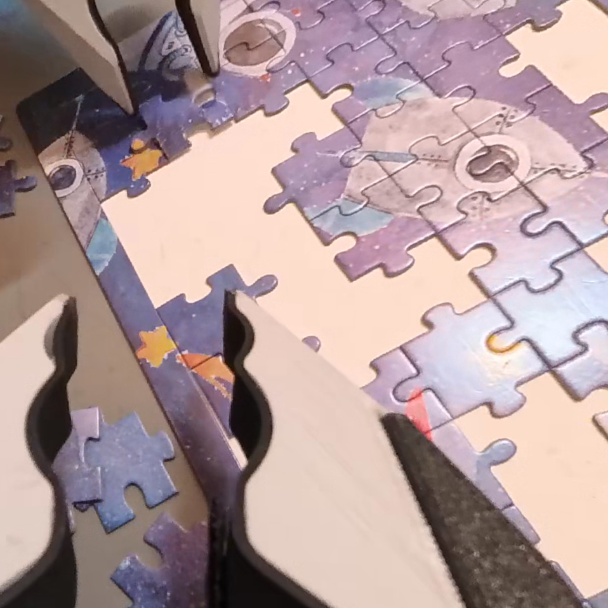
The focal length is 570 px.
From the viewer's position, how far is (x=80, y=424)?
0.18 m

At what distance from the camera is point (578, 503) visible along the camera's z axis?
0.17 m

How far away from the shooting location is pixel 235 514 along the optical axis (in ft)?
0.24

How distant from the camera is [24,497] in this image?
0.07 metres

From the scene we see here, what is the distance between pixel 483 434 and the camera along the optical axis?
18.3 centimetres

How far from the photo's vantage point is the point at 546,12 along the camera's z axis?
244mm
